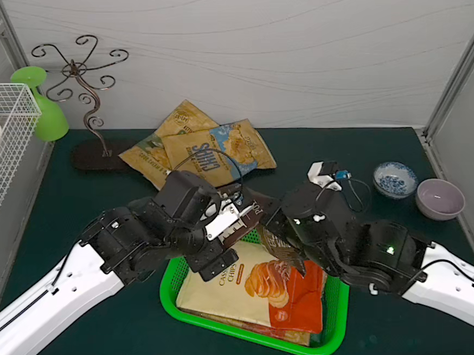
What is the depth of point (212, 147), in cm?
118.9
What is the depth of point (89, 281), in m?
0.439
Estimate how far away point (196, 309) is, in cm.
81.9
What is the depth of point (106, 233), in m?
0.472
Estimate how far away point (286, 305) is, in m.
0.826
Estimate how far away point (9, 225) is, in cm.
102.8
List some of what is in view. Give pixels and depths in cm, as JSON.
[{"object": "brown metal scroll stand", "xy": [93, 157], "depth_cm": 115.0}, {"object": "green plastic goblet", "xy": [53, 125], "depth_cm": 97.7}]
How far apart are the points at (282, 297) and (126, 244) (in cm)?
48.3
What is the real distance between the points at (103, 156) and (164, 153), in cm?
17.9
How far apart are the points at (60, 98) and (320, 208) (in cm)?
63.6
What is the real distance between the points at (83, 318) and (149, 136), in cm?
79.6
